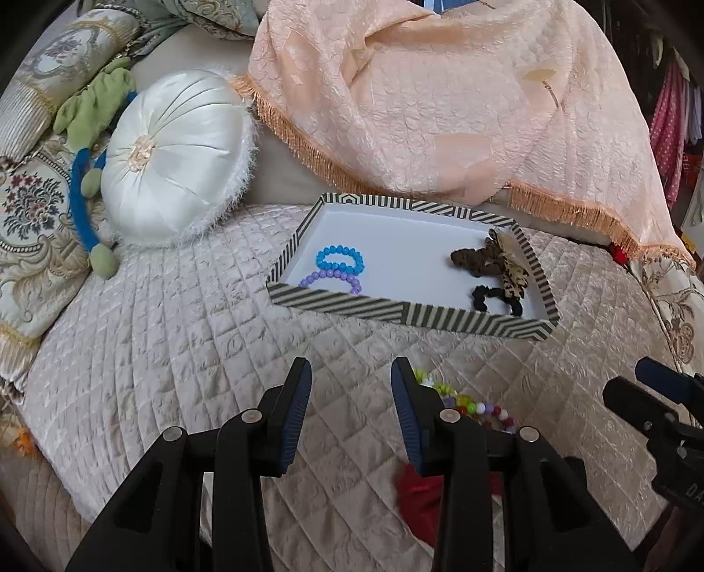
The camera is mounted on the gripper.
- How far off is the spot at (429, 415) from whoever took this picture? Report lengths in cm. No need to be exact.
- The camera is separated from the spot at (429, 415) by 8 cm.
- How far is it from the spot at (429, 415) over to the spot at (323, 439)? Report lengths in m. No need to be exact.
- As the crow flies, the spot at (429, 415) to the spot at (323, 439) is 0.15 m.
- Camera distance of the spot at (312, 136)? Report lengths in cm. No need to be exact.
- The spot at (312, 136) sits 42 cm from the camera.
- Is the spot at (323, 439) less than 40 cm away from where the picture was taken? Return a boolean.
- True
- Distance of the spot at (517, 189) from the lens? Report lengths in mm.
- From the viewpoint of this photo, the spot at (517, 189) is 385 mm away.
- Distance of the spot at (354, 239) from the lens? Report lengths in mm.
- Along the camera's viewing axis, the spot at (354, 239) is 393 mm out.
